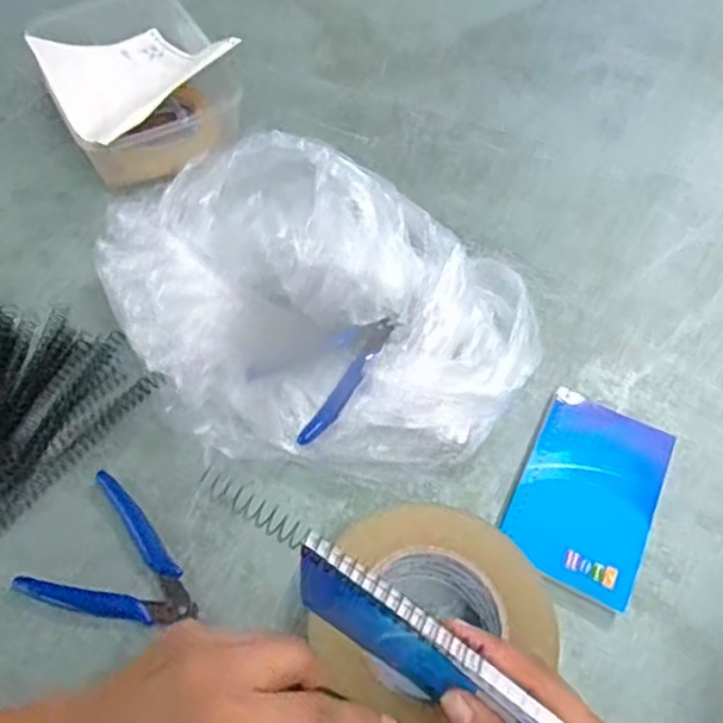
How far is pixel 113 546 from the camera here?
0.461m

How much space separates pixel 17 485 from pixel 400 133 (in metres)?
0.466

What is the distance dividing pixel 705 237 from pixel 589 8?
1.267ft

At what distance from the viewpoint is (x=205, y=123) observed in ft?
2.010

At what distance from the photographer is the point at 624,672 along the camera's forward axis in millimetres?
433

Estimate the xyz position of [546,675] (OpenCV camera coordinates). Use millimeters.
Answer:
(77, 133, 318)

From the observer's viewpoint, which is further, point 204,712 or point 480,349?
point 480,349

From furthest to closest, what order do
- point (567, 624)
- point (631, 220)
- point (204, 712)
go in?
point (631, 220), point (567, 624), point (204, 712)

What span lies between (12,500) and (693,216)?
592 millimetres

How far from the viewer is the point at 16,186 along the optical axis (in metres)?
0.643

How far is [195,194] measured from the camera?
1.713 feet

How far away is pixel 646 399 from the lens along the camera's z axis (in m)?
0.532

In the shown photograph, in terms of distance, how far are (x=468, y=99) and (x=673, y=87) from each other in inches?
8.58

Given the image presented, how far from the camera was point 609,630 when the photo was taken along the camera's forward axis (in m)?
0.445

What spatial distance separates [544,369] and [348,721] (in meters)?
0.318

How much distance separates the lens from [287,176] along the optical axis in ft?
1.795

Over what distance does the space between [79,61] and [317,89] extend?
0.247 meters

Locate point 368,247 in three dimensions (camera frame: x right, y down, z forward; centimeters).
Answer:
(0.4, -8.6, 52.0)

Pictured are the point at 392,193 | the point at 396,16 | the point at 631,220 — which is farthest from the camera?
the point at 396,16

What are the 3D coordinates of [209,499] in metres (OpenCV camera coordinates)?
(-0.105, 0.093, 0.482)

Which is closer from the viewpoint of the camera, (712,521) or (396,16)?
(712,521)

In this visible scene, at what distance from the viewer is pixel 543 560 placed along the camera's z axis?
0.454m

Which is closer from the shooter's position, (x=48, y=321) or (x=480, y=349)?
(x=480, y=349)
